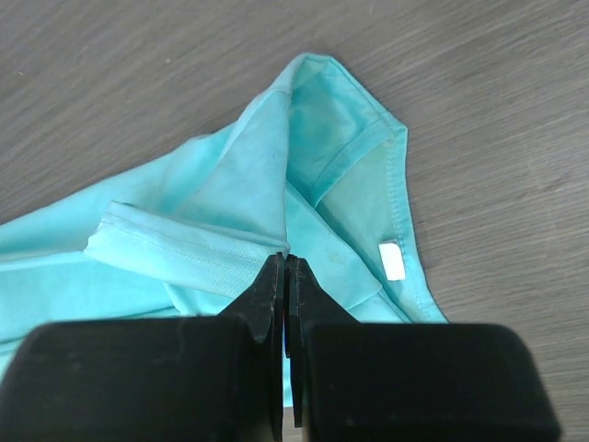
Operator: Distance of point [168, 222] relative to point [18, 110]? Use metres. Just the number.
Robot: 0.291
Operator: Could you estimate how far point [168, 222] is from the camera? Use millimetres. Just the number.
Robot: 192
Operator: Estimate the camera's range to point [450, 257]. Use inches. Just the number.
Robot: 9.7
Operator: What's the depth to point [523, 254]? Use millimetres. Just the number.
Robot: 231
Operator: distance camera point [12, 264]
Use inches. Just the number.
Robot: 15.0
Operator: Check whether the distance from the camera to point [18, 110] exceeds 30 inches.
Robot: No.
